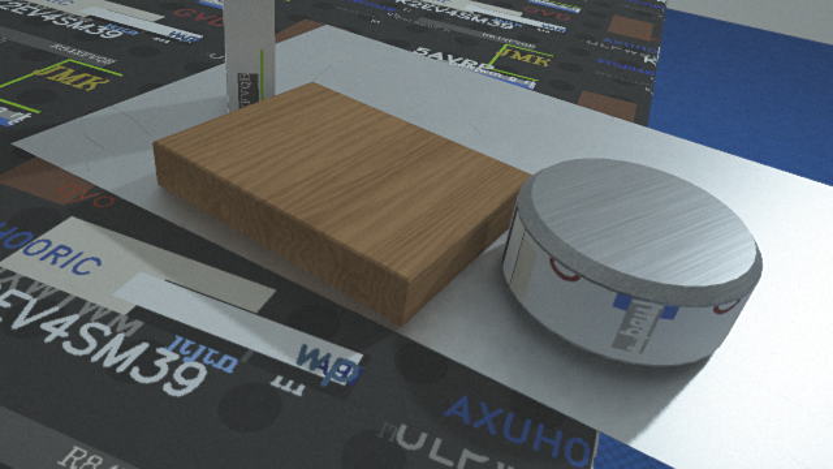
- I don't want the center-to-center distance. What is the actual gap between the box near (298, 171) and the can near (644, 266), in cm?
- 0.5 cm
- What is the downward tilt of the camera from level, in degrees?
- 35°
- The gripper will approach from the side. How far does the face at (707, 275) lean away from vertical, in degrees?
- 90°
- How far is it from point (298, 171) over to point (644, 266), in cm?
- 12.9 cm
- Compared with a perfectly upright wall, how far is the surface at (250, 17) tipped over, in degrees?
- 0°
